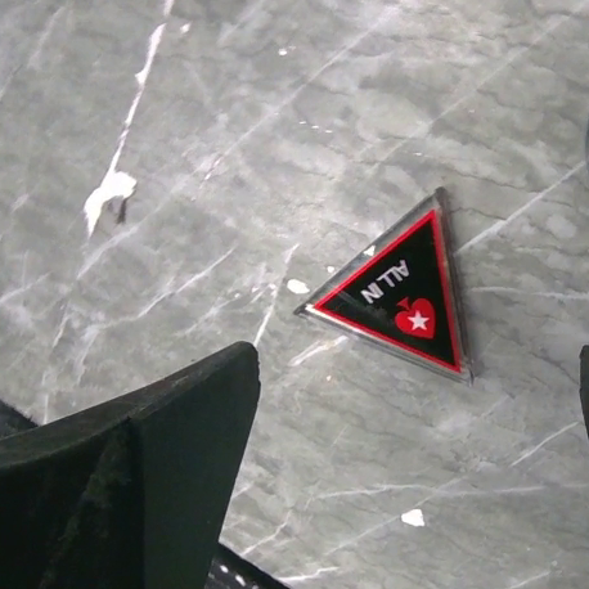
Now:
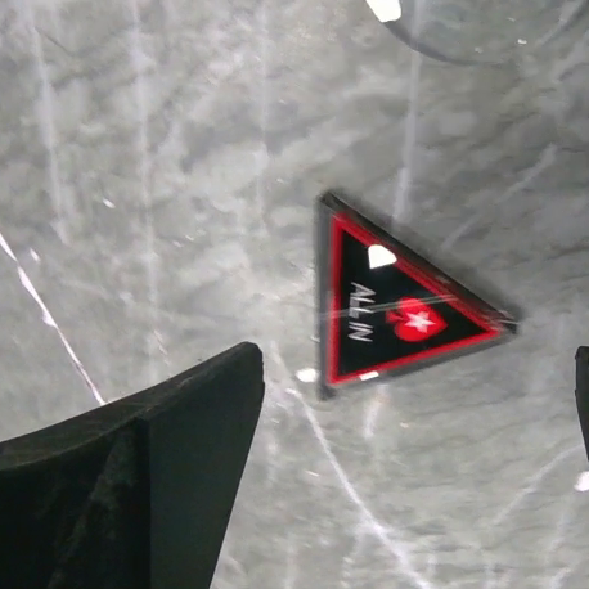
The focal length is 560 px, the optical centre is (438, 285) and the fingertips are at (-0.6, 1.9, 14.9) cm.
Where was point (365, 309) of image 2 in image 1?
[392, 283]
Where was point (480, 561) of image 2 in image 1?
[280, 516]
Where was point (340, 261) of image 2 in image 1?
[405, 238]
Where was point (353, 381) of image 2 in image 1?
[328, 318]
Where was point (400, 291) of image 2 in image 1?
[427, 291]
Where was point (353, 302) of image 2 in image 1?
[388, 272]
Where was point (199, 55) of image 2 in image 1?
[450, 35]
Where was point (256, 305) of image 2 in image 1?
[313, 211]
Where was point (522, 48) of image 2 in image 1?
out of view
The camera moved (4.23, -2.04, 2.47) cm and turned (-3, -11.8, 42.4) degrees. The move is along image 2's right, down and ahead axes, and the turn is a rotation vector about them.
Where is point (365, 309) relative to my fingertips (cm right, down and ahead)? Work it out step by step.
In image 1: (392, 283)
Lens distortion: small
Without the rotation = (392, 283) rotated by (3, 11.8, -42.4) degrees = (498, 247)
Disparity in x = 498 - 365 = 133 px
Pixels from centre = 498 - 438 = 60 px
Depth = (focal length * move right - pixels from centre * move ahead) / disparity = (560 * 4.23 - 60 * 2.47) / 133 = (2368.8 - 148.2) / 133 = 2220.6 / 133 = 16.7 cm
Right of the camera = (x - centre x) * depth / focal length = (365 - 438) * 16.7 / 560 = -2.2 cm
Down from the camera = (y - centre y) * depth / focal length = (309 - 285) * 16.7 / 560 = 0.7 cm
Offset = (right, down, depth) - fingertips = (-2.2, 0.7, 16.7) - (-0.6, 1.9, 14.9) = (-1.6, -1.2, 1.8) cm
Between the fingers? no
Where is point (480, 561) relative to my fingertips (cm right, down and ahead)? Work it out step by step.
In image 1: (280, 516)
Lens distortion: small
Without the rotation = (280, 516) rotated by (3, 11.8, -42.4) degrees = (571, 488)
Disparity in x = 571 - 480 = 91 px
Pixels from centre = 571 - 438 = 133 px
Depth = (focal length * move right - pixels from centre * move ahead) / disparity = (560 * 4.23 - 133 * 2.47) / 91 = (2368.8 - 328.51) / 91 = 2040.29 / 91 = 22.4 cm
Right of the camera = (x - centre x) * depth / focal length = (480 - 438) * 22.4 / 560 = 1.7 cm
Down from the camera = (y - centre y) * depth / focal length = (561 - 285) * 22.4 / 560 = 11.0 cm
Offset = (right, down, depth) - fingertips = (1.7, 11.0, 22.4) - (-0.6, 1.9, 14.9) = (2.3, 9.1, 7.5) cm
Between the fingers? no
